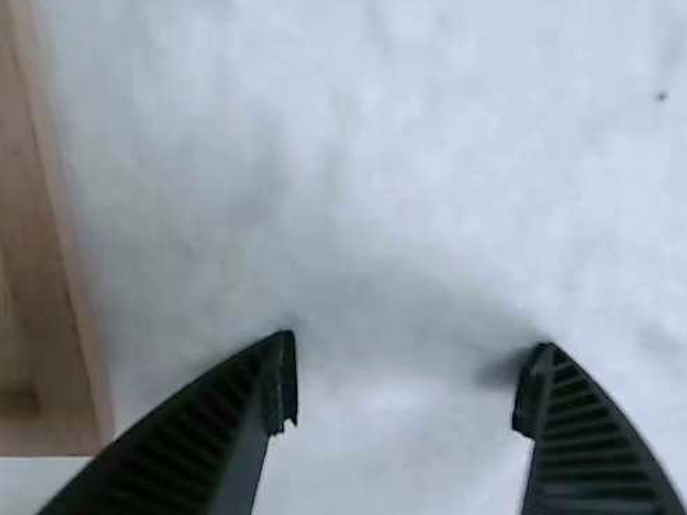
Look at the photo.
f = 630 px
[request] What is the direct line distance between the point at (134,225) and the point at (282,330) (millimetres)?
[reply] 33
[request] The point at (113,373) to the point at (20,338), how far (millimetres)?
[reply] 18
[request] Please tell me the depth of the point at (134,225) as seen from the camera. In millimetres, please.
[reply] 111
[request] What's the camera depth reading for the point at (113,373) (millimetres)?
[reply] 120
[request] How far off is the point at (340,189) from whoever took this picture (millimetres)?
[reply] 109
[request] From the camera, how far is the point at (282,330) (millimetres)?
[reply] 118
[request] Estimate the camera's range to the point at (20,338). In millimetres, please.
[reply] 116
